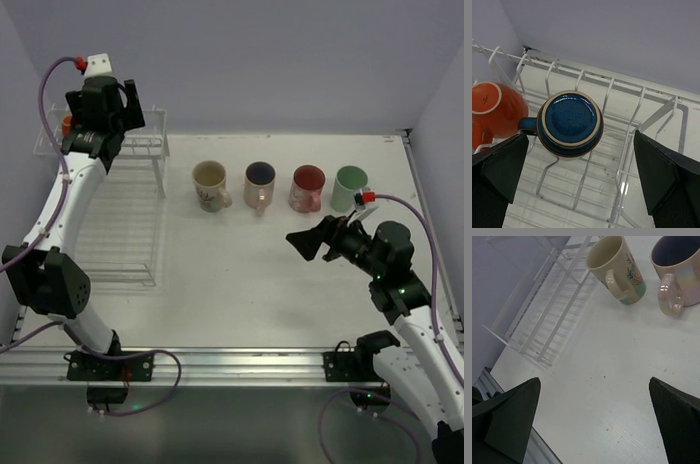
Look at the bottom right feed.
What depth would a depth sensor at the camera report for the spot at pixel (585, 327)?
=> About 52.2 cm.
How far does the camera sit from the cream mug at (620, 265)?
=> About 35.9 cm.
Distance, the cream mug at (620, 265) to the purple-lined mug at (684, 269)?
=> About 12.3 cm.
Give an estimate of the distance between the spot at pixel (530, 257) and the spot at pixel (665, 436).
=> About 83.5 cm.
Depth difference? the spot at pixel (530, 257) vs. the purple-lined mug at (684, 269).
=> About 49.1 cm.
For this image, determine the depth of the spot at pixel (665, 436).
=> About 11.0 cm.
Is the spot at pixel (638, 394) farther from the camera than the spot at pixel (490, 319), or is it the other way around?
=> The spot at pixel (490, 319).
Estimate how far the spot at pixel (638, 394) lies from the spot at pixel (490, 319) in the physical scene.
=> About 64.8 cm.
